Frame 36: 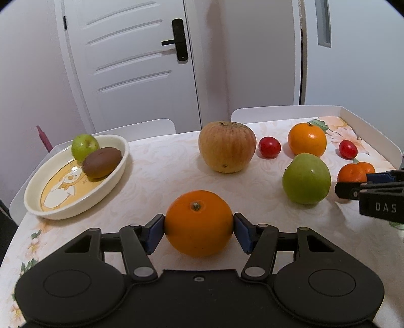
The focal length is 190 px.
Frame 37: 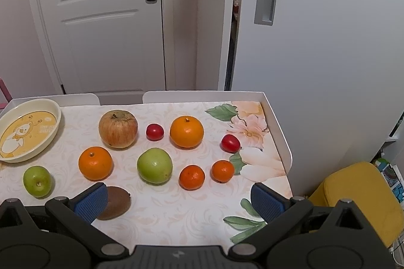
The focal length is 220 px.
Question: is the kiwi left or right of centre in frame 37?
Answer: Left.

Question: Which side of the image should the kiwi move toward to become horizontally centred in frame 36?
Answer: Right.

